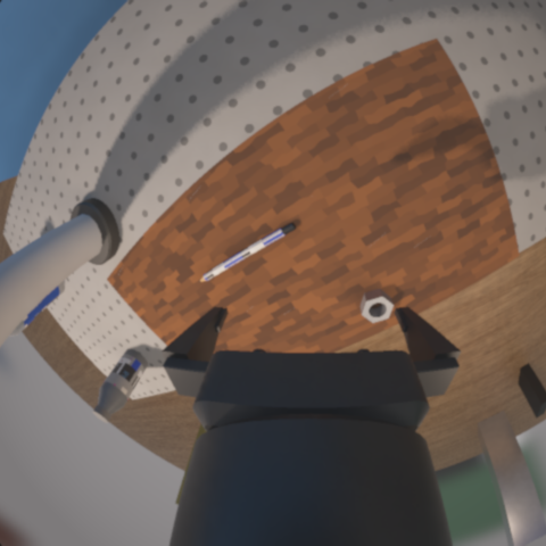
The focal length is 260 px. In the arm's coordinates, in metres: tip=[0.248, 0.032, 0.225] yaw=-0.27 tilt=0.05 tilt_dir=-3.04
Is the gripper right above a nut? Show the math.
Nut: pixel (375, 312)
Going straight down, the gripper lands at: (316, 230)
Error right in the image ≈ 0.070 m
Error up in the image ≈ -0.095 m
Image right, in the arm's axes = (cos(yaw), sin(yaw)) = (cos(-0.27), sin(-0.27)) = (0.964, -0.267)
Image up, in the arm's axes = (-sin(yaw), cos(yaw)) = (0.267, 0.964)
Move = error right × image right + error up × image up = 0.070 × (0.964, -0.267) + (-0.095) × (0.267, 0.964) = (0.042, -0.110) m
New position = tip + move = (0.248, 0.032) + (0.042, -0.110) = (0.290, -0.078) m
Distance to move = √(0.042² + (-0.110)²) = 0.118 m
Lined up (within 0.02 m)? 0.118 ≥ 0.02, so no
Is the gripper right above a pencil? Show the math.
Pencil: pixel (249, 250)
Going straight down, the gripper lands at: (316, 230)
Error right in the image ≈ -0.068 m
Error up in the image ≈ -0.019 m
Image right, in the arm's axes = (cos(yaw), sin(yaw)) = (cos(-0.27), sin(-0.27)) = (0.964, -0.267)
Image up, in the arm's axes = (-sin(yaw), cos(yaw)) = (0.267, 0.964)
Move = error right × image right + error up × image up = -0.068 × (0.964, -0.267) + (-0.019) × (0.267, 0.964) = (-0.071, 0.000) m
New position = tip + move = (0.248, 0.032) + (-0.071, 0.000) = (0.177, 0.032) m
Distance to move = √((-0.071)² + 0.000²) = 0.071 m
Lined up (within 0.02 m)? 0.071 ≥ 0.02, so no
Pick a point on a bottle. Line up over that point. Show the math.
Bottle: pixel (120, 383)
Going straight down, the gripper lands at: (316, 230)
Error right in the image ≈ -0.309 m
Error up in the image ≈ -0.216 m
Image right, in the arm's axes = (cos(yaw), sin(yaw)) = (cos(-0.27), sin(-0.27)) = (0.964, -0.267)
Image up, in the arm's axes = (-sin(yaw), cos(yaw)) = (0.267, 0.964)
Move = error right × image right + error up × image up = -0.309 × (0.964, -0.267) + (-0.216) × (0.267, 0.964) = (-0.356, -0.126) m
New position = tip + move = (0.248, 0.032) + (-0.356, -0.126) = (-0.108, -0.094) m
Distance to move = √((-0.356)² + (-0.126)²) = 0.378 m
Lined up already (within 0.02 m)? 0.378 ≥ 0.02, so no
